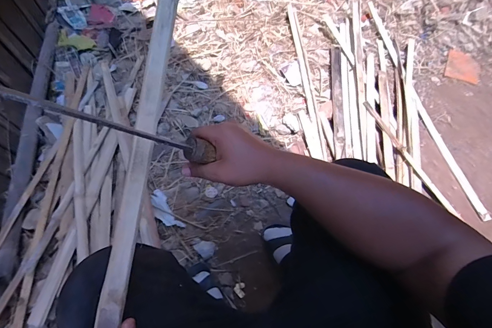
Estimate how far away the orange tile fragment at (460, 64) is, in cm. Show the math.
Endpoints: (445, 62), (480, 72)
Actual span: about 14.5 cm
Span in pixels = sqrt((480 - 445)^2 + (72 - 62)^2) = 36 px
Focal length: about 290 px
Distance = focal length * actual span / span in pixels = 290 * 14.5 / 36 = 116.8 cm
